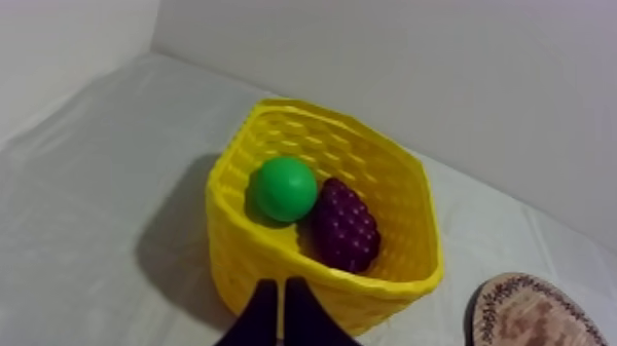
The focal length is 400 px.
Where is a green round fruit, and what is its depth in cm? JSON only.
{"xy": [283, 187], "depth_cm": 37.7}
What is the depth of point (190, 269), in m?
0.34
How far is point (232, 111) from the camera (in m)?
0.58
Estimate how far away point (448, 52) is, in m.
0.56
